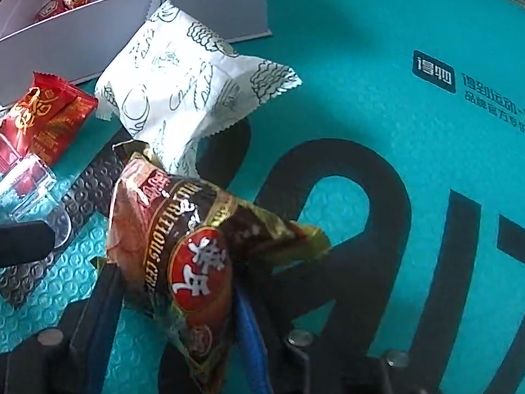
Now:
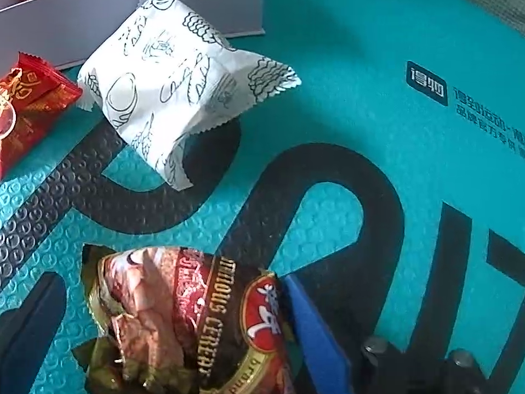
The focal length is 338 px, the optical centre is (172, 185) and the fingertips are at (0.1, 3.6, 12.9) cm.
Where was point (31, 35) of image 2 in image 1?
[48, 53]
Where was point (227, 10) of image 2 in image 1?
[232, 15]
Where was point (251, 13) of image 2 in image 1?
[256, 16]
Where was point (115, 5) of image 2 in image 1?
[125, 20]
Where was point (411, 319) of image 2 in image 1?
[419, 305]
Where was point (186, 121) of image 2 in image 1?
[194, 126]
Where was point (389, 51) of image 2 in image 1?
[395, 42]
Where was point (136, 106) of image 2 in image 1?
[149, 115]
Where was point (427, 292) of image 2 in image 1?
[435, 279]
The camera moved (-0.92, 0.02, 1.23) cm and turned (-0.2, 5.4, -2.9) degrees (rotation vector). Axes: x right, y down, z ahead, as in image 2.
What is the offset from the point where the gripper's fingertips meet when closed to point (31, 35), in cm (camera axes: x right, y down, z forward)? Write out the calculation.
Match in image 1: (48, 53)
Lens distortion: too large to triangulate
Depth ~ 19.6 cm
Right of the camera ~ -9.4 cm
Down from the camera ~ -10.0 cm
Offset = (right, down, depth) - fingertips = (-9.4, -10.0, 19.6) - (0.1, 3.6, 12.9) = (-9.5, -13.6, 6.7) cm
Between the fingers? no
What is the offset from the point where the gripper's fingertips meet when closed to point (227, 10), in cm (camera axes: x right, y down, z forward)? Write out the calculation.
Match in image 1: (232, 15)
Lens distortion: too large to triangulate
Depth ~ 20.6 cm
Right of the camera ~ 3.7 cm
Down from the camera ~ -11.9 cm
Offset = (right, down, depth) - fingertips = (3.7, -11.9, 20.6) - (0.1, 3.6, 12.9) = (3.6, -15.5, 7.7) cm
Between the fingers? no
